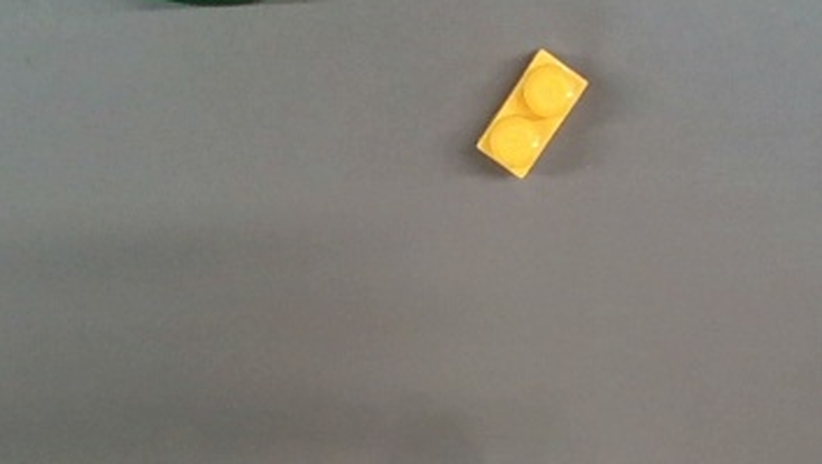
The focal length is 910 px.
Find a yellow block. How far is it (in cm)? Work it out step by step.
Location: (548, 89)
Edge pixels: (498, 164), (563, 67)
Size in pixels = √((563 - 498)² + (164 - 67)²) = 117 px
Real size ≈ 6.0 cm
Depth = focal length · real size / size in pixels = 910 · 6.0 / 117 = 46.7 cm
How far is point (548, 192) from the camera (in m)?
0.533
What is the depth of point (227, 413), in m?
0.572
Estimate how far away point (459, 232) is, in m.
0.540
